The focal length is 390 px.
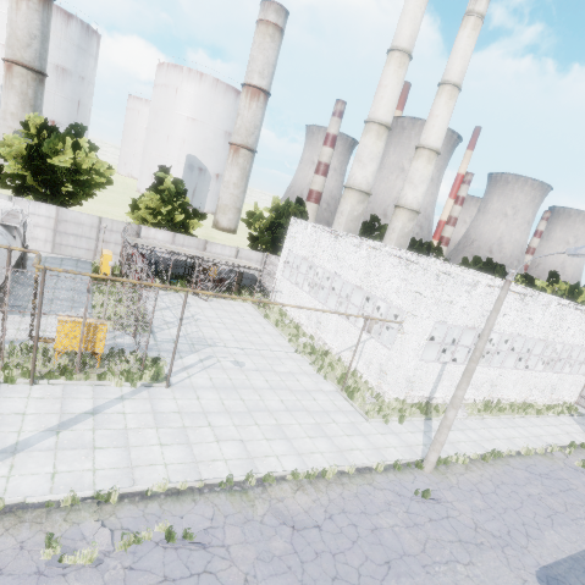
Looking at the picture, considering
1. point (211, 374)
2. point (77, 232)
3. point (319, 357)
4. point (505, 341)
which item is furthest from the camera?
point (505, 341)

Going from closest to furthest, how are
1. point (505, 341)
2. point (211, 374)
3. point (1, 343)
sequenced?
1. point (1, 343)
2. point (211, 374)
3. point (505, 341)

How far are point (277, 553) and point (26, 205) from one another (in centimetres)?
3124

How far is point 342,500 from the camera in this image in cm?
1278

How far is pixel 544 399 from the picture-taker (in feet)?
96.5

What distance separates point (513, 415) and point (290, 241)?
22334 mm

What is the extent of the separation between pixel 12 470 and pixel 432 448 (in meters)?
14.4

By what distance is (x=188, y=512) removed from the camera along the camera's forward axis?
10.7 m

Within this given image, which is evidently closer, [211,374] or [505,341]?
[211,374]

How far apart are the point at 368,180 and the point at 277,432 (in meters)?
29.4

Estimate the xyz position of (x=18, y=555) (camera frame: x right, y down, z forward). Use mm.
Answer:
(-6003, 5814, 8474)

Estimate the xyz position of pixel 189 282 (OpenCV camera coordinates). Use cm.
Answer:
(-890, -69, 3506)

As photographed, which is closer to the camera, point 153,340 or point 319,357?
point 153,340

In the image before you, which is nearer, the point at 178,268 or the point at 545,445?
the point at 545,445

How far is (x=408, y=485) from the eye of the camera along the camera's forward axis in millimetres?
14453

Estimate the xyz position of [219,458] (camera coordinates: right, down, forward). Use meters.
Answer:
(-2.51, 5.82, 13.29)

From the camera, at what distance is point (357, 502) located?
42.1ft

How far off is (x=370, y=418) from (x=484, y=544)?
7.63m

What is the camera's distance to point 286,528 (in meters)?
11.0

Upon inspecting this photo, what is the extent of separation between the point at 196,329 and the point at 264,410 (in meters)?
9.43

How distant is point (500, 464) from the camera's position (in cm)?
1805

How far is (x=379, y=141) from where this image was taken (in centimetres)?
3797

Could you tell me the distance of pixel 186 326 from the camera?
2474cm
